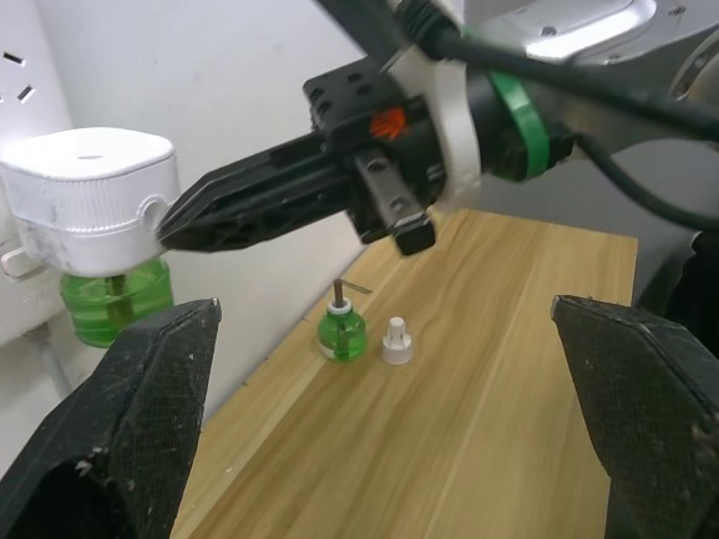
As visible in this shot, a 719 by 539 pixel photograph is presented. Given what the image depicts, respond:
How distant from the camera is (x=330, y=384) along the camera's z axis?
1.401 feet

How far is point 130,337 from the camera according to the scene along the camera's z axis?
0.249 feet

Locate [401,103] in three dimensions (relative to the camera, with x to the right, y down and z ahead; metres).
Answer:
(0.014, -0.055, 0.166)

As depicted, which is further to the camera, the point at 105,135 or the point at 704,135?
the point at 105,135

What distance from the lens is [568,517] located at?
319 millimetres

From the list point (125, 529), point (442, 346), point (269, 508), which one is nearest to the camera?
point (125, 529)

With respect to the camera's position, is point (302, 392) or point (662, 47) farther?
point (302, 392)

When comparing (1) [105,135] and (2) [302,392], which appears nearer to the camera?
(1) [105,135]

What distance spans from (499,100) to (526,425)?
0.941 feet

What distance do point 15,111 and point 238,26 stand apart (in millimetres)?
185

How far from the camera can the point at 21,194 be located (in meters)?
0.167

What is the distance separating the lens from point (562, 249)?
590 millimetres

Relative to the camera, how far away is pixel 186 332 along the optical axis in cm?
8.3

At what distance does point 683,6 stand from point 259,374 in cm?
38.3

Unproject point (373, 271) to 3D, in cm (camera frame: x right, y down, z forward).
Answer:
(1.4, 0.2, 56.4)

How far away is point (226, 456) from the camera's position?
1.216 feet

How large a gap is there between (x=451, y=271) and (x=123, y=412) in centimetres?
51.6

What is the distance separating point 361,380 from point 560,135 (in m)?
0.301

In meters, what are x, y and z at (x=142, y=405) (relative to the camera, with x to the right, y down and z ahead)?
(-0.029, 0.018, 0.065)

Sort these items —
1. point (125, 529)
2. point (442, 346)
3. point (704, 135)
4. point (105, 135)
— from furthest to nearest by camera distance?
point (442, 346), point (105, 135), point (704, 135), point (125, 529)

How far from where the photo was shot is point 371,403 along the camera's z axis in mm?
406

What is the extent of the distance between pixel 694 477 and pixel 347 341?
15.08 inches

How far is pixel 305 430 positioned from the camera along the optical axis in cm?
38.7
